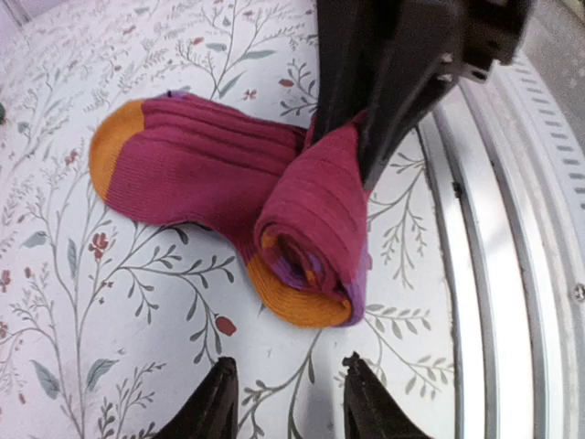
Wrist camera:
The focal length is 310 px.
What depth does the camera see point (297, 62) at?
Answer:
I'd estimate 20.2 centimeters.
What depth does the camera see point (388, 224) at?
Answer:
I'd estimate 14.3 centimeters.
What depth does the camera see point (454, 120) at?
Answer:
I'd estimate 16.7 centimeters.
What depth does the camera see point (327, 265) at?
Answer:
I'd estimate 9.9 centimeters.
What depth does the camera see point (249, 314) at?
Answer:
I'd estimate 13.2 centimeters.
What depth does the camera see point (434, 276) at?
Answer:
I'd estimate 13.0 centimeters.
